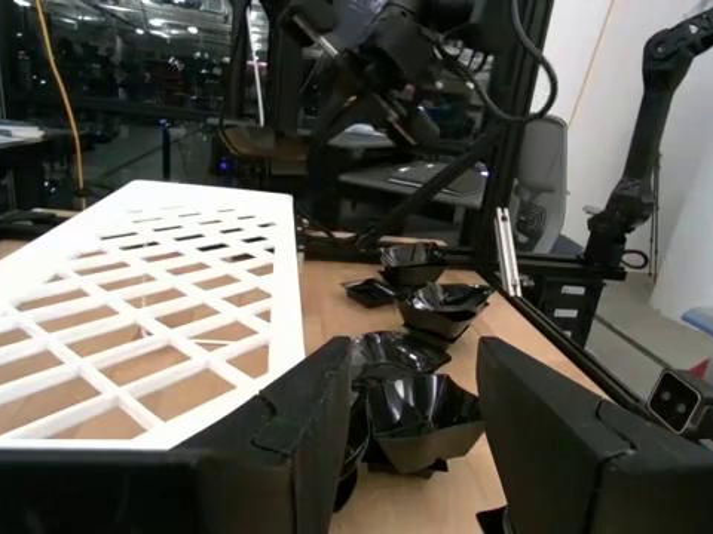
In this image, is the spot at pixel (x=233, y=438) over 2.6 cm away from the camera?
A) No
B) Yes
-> B
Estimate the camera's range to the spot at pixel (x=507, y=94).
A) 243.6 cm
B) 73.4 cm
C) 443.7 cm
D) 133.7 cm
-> B
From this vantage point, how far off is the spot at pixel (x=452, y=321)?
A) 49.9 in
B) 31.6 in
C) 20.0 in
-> C
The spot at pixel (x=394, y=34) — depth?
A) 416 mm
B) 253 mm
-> A
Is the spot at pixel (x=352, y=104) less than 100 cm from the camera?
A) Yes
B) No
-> A
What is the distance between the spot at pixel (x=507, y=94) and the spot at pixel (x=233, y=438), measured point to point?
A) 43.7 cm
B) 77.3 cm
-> B
